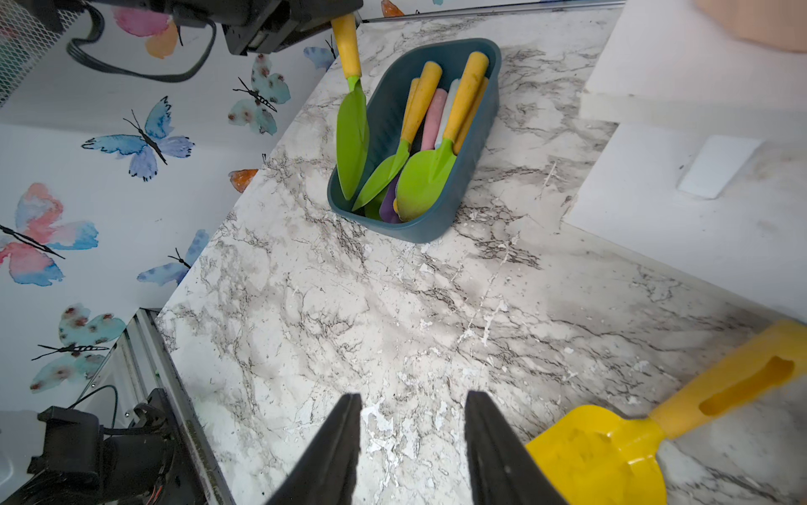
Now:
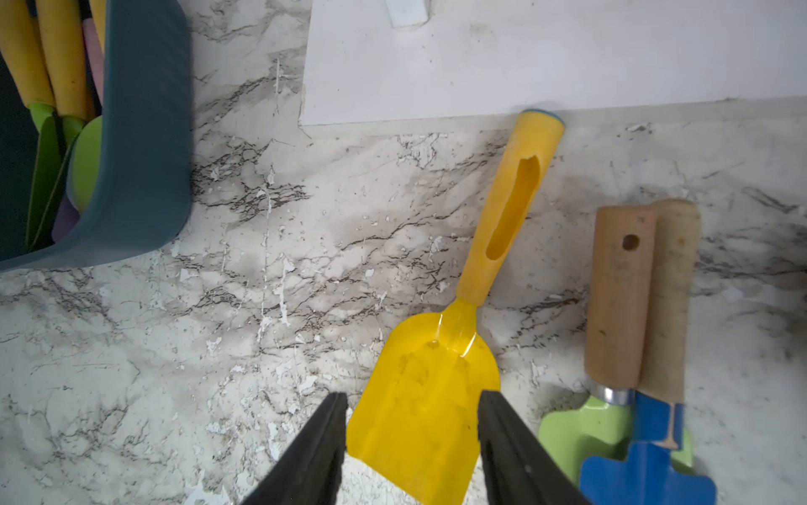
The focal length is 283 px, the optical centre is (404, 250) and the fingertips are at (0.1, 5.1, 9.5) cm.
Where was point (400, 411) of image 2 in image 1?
[559, 467]
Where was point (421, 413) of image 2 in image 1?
[576, 482]
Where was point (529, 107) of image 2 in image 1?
[800, 317]
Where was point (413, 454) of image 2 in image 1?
out of view
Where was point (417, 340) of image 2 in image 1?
[592, 425]
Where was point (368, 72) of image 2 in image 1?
[638, 211]
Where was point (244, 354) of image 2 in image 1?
[444, 343]
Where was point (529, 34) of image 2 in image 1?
out of view
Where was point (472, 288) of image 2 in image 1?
[668, 422]
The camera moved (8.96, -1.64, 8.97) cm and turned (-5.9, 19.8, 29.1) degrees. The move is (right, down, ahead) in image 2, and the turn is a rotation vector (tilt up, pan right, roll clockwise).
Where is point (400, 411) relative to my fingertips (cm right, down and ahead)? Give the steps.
Same point in image 1: (559, 467)
Lens distortion: small
With the camera's turn undone = (559, 467) rotated by (5.9, -19.8, -29.1) degrees = (507, 338)
Shift in x = 507 - 400 = 107 px
Pixels from centre = 507 - 404 = 103 px
Depth = (focal length × move right - pixels from centre × move ahead) / shift = (283 × 8.96 - 103 × 8.97) / 107 = (2535.68 - 923.91) / 107 = 1611.77 / 107 = 15.1 cm
Right of the camera ≈ -0.2 cm
Down from the camera ≈ 8.0 cm
Offset = (right, down, depth) - fingertips = (-0.2, 8.0, 15.1) - (0.1, 5.1, 9.5) = (-0.3, 2.9, 5.6) cm
Is that point where the fingertips would close? no
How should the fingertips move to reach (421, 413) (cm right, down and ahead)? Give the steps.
Same point in image 1: (576, 482)
Lens distortion: small
With the camera's turn undone = (576, 482) rotated by (5.9, -19.8, -29.1) degrees = (521, 340)
Shift in x = 521 - 421 = 100 px
Pixels from centre = 521 - 404 = 117 px
Depth = (focal length × move right - pixels from centre × move ahead) / shift = (283 × 8.96 - 117 × 8.97) / 100 = (2535.68 - 1049.49) / 100 = 1486.19 / 100 = 14.9 cm
Right of the camera ≈ 0.9 cm
Down from the camera ≈ 8.0 cm
Offset = (right, down, depth) - fingertips = (0.9, 8.0, 14.9) - (0.1, 5.1, 9.5) = (0.8, 2.9, 5.4) cm
Is that point where the fingertips would close? no
